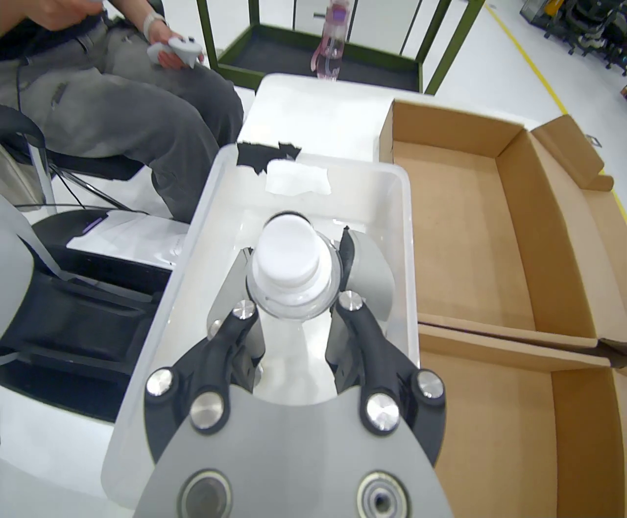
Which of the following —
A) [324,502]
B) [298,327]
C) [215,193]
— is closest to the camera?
[324,502]

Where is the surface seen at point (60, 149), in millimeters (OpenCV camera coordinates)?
(-525, -212, 471)

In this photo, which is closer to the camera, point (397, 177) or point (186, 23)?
point (397, 177)

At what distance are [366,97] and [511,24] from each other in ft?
12.097

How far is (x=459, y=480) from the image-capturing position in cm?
20.2

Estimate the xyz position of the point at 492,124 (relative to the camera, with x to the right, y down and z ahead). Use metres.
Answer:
(0.290, -0.191, 0.340)

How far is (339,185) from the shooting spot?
0.270m

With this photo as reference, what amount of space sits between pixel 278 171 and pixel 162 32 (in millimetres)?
513

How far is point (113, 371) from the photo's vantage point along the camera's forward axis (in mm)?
512

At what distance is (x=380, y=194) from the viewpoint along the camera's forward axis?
0.886 feet

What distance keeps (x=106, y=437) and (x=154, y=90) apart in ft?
2.135

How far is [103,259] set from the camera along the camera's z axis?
527 mm

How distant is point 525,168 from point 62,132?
83.3 cm

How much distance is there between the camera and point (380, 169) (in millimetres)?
241

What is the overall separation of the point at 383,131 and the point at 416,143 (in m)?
0.067

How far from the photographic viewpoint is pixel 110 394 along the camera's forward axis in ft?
1.609

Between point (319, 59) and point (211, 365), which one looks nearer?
point (211, 365)

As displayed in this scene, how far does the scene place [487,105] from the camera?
148.6cm

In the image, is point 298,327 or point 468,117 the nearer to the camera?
point 298,327

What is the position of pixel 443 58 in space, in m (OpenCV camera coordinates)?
(0.327, -0.446, 0.515)

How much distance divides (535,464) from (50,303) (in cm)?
84.0

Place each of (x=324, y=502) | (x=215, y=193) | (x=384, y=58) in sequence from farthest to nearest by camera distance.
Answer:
(x=384, y=58) > (x=215, y=193) > (x=324, y=502)

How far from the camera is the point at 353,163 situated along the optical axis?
9.51 inches
